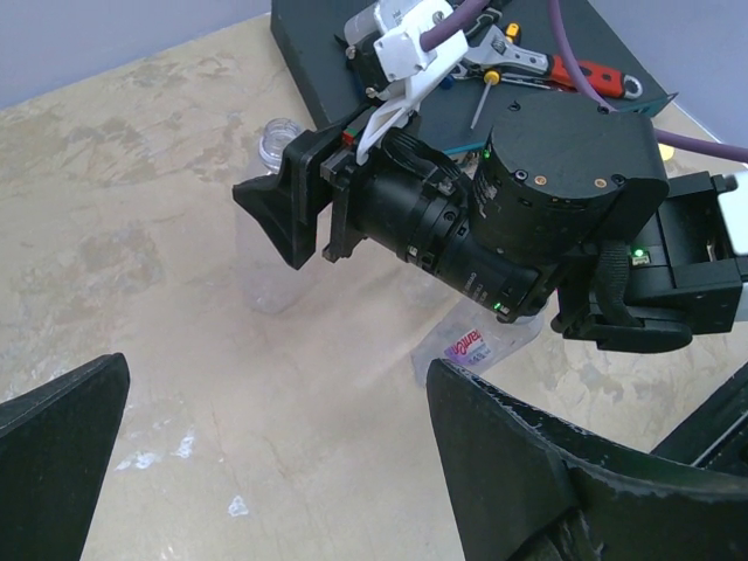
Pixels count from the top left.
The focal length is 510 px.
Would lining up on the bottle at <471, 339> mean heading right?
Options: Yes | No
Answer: Yes
